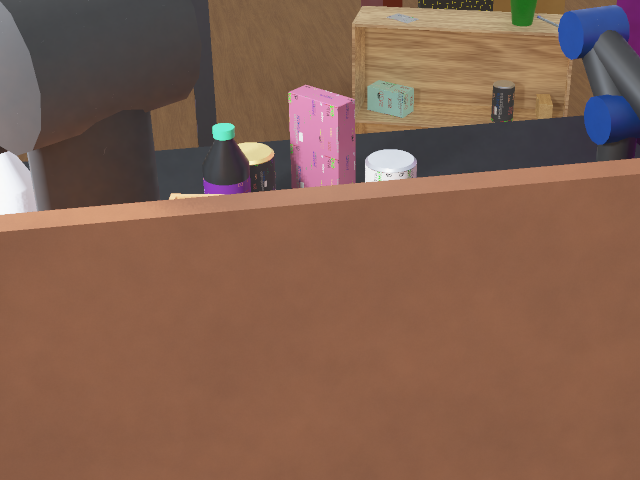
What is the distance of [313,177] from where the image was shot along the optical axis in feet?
5.256

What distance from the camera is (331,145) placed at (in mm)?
1551

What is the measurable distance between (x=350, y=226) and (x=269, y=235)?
4.5 cm

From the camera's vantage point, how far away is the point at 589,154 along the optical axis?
1.794 meters

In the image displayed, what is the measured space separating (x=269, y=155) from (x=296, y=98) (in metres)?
0.092

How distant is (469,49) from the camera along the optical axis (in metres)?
3.346

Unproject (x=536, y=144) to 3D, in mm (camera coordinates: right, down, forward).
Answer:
(368, -162, 1833)

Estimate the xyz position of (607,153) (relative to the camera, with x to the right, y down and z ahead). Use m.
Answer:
(0.394, -0.119, 1.477)

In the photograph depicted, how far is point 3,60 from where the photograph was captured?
0.633m

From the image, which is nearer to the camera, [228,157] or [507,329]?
[507,329]

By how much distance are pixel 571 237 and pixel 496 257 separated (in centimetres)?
4.5

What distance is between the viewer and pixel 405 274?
616 millimetres

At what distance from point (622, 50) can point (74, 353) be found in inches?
41.44

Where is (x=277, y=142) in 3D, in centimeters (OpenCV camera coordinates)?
(-7.3, -16.8, 186.1)

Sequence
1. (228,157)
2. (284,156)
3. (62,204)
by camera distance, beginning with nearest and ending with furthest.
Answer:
(62,204), (228,157), (284,156)

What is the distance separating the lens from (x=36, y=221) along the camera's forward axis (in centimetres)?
57.2

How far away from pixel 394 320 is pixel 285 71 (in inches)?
160.78

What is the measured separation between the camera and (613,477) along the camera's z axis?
28.35 inches

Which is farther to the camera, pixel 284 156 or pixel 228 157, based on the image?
pixel 284 156

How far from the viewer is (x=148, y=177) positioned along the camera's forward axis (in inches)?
27.94

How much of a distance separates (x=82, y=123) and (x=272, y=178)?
36.09 inches

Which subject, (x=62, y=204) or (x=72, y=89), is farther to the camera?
(x=62, y=204)

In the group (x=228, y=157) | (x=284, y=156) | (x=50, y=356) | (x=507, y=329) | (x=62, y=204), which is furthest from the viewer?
(x=284, y=156)
